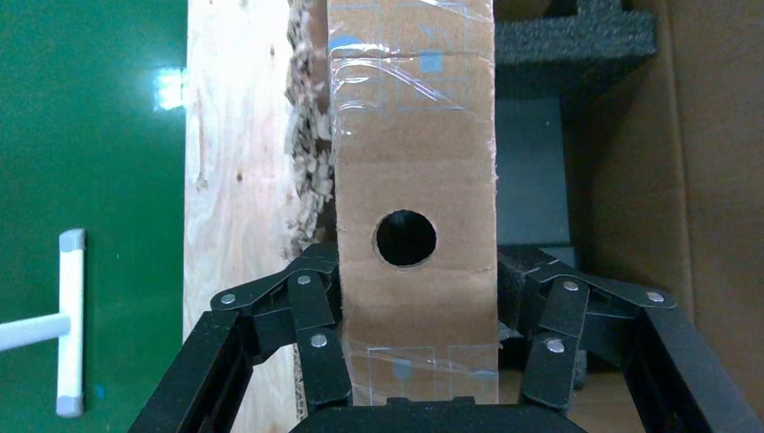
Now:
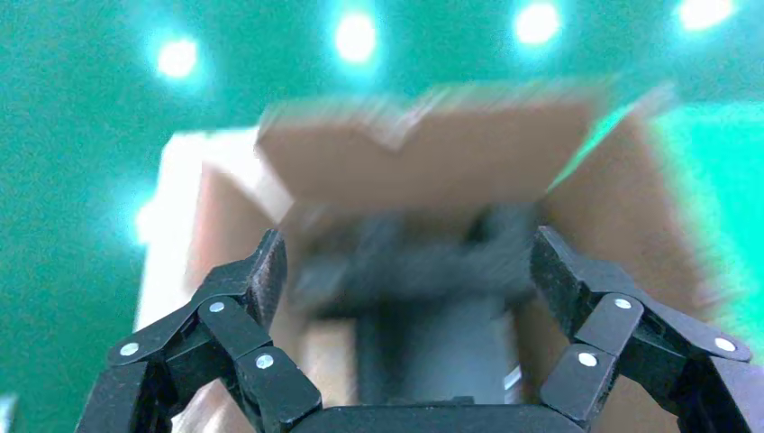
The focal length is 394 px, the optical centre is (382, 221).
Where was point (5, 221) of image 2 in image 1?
out of view
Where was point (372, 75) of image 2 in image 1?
out of view
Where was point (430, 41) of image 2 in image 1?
out of view
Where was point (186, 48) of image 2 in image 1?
out of view
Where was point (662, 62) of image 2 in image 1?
out of view
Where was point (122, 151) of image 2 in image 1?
out of view
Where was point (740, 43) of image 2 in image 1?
out of view
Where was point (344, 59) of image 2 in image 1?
out of view
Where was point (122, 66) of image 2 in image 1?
out of view
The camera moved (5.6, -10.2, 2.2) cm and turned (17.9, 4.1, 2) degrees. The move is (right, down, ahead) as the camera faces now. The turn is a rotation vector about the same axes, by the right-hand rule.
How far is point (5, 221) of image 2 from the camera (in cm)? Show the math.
In image 1: out of view, so can't triangulate
Depth ≈ 44.2 cm
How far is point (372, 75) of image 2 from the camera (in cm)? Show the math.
In image 1: out of view, so can't triangulate
Depth ≈ 48.2 cm
